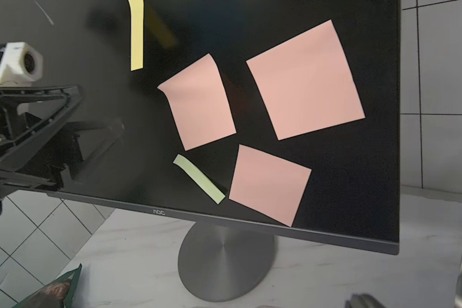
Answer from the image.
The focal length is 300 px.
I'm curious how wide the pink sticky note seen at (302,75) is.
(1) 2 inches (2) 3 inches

(2) 3 inches

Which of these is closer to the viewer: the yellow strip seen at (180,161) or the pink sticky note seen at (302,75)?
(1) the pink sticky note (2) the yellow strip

(1) the pink sticky note

